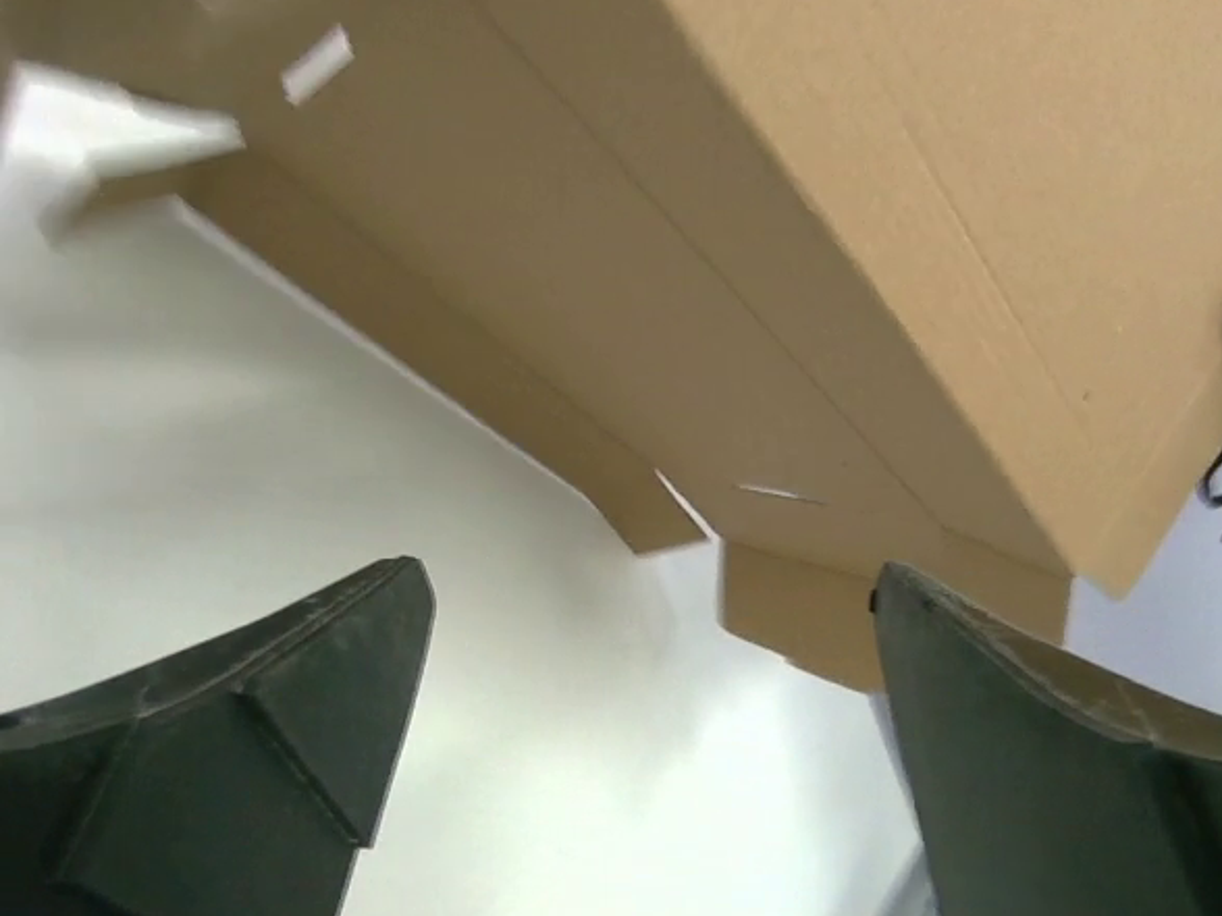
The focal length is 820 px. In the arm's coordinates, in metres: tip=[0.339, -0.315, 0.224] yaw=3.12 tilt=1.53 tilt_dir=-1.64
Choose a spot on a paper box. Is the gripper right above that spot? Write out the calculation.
Paper box: at (873, 248)
Where the gripper would land: (119, 768)
Error right in the image: about 0.018 m
Error up in the image: about 0.075 m
Image right, in the arm's axes = (cos(yaw), sin(yaw)) = (cos(3.12), sin(3.12)) = (-1.000, 0.022)
Image up, in the arm's axes = (-sin(yaw), cos(yaw)) = (-0.022, -1.000)
Move = error right * image right + error up * image up = 0.018 * (-1.000, 0.022) + 0.075 * (-0.022, -1.000) = (-0.020, -0.075) m
Target = tip + move = (0.339, -0.315) + (-0.020, -0.075) = (0.319, -0.390) m
Distance to move = sqrt((-0.020)^2 + (-0.075)^2) = 0.078 m
Lined up (within 0.02 m)? 0.078 >= 0.02, so no
